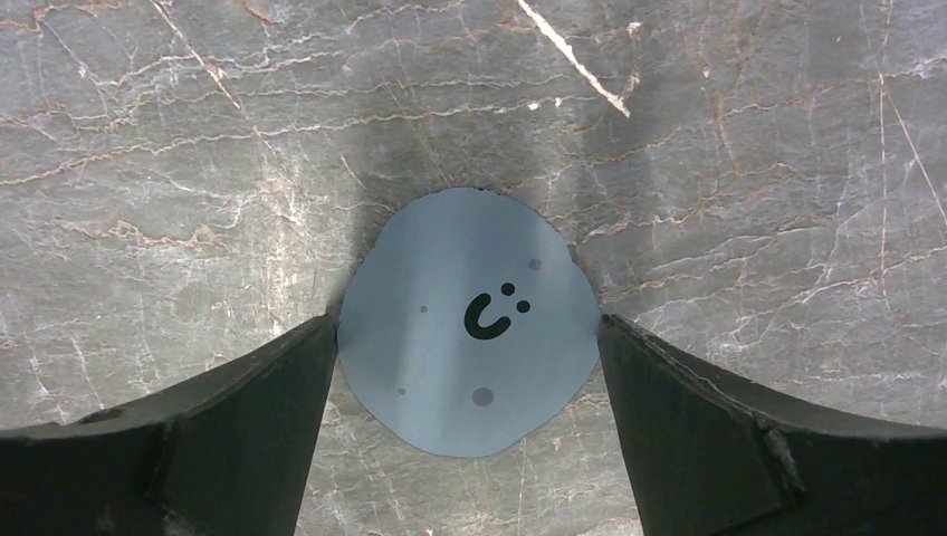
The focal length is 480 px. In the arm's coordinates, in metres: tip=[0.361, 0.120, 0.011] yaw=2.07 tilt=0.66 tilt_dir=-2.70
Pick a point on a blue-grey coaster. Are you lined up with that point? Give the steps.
Blue-grey coaster: at (469, 346)
Spot straight below the gripper: (465, 320)
Offset right in the picture ≈ 0.001 m
Offset up in the picture ≈ -0.009 m
Picture right, in the arm's axes = (cos(yaw), sin(yaw)) = (cos(2.07), sin(2.07)) = (-0.479, 0.878)
Picture up, in the arm's axes = (-sin(yaw), cos(yaw)) = (-0.878, -0.479)
Move = offset right × picture right + offset up × picture up = 0.001 × (-0.479, 0.878) + (-0.009) × (-0.878, -0.479) = (0.007, 0.005) m
Goal = tip + move = (0.361, 0.120) + (0.007, 0.005) = (0.368, 0.125) m
Distance to move = √(0.007² + 0.005²) = 0.009 m
Lined up (within 0.02 m)? 0.009 < 0.02, so yes
